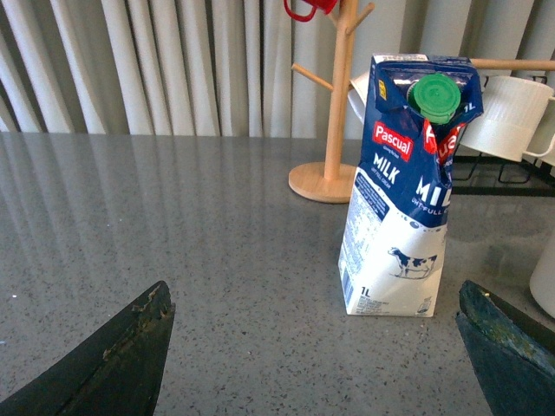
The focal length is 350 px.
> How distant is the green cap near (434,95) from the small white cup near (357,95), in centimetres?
24.8 centimetres
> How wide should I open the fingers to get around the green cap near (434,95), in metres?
0.030 metres
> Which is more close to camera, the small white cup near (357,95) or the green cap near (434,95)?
The green cap
